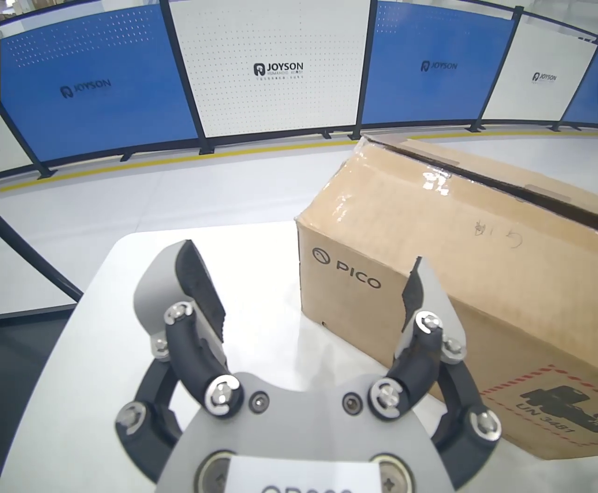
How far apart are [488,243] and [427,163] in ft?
0.325

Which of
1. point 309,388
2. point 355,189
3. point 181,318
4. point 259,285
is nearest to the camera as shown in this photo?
point 181,318

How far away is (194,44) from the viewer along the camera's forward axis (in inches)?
58.60

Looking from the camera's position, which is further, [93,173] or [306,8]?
[93,173]

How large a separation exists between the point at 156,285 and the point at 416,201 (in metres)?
0.194

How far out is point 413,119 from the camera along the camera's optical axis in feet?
7.514

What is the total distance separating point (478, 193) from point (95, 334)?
18.87 inches

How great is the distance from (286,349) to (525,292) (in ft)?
0.782

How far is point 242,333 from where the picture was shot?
0.952 ft

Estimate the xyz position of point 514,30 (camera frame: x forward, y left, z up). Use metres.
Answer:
(1.773, -1.980, 2.058)

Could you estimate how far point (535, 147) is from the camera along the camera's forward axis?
223.3 centimetres

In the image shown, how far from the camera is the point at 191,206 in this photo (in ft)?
4.926

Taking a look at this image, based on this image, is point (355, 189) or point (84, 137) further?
point (84, 137)

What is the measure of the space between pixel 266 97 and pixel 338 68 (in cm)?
65.6

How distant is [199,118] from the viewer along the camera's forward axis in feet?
6.104

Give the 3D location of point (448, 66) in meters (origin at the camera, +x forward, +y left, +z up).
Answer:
(1.968, -1.347, 1.708)

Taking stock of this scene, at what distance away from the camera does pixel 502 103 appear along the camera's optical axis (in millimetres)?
2302

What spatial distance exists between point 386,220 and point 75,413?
1.269 feet

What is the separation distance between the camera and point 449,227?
0.573 feet

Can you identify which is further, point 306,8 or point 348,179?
point 306,8

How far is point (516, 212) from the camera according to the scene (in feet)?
0.584

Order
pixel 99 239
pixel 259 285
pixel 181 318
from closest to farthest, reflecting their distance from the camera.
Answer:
1. pixel 181 318
2. pixel 259 285
3. pixel 99 239

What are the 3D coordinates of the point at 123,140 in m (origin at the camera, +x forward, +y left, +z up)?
(1.783, 1.519, 0.890)
